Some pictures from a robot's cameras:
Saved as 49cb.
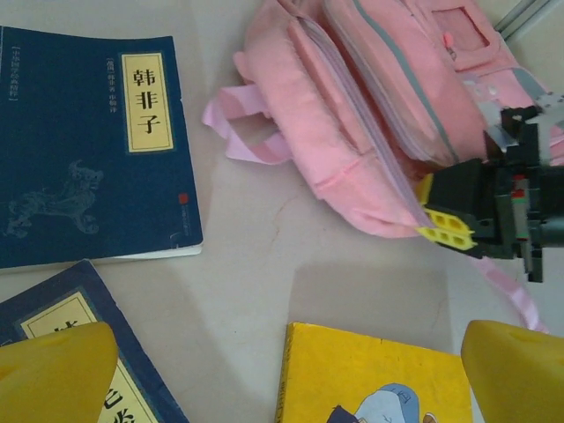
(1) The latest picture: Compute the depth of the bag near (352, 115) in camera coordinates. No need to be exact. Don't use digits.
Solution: twenty-six centimetres
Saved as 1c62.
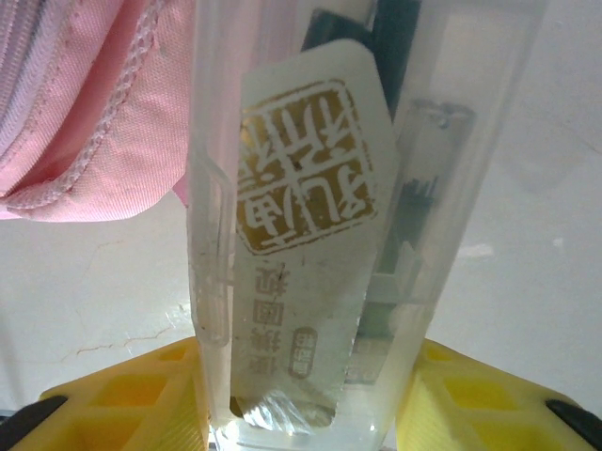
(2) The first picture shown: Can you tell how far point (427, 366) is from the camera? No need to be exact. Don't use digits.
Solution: twenty-five centimetres
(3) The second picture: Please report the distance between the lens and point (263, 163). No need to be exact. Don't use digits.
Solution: six centimetres
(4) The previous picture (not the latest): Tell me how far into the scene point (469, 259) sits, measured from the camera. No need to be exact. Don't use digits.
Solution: thirty-five centimetres
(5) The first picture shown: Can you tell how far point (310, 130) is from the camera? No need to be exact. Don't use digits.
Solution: twenty-six centimetres
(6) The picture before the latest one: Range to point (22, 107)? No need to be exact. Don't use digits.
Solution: twenty-three centimetres
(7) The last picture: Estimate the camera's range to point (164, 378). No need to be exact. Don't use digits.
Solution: seven centimetres
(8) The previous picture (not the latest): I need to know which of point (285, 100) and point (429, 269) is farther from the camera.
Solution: point (429, 269)
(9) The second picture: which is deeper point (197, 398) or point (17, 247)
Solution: point (17, 247)
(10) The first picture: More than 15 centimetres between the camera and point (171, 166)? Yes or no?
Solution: yes
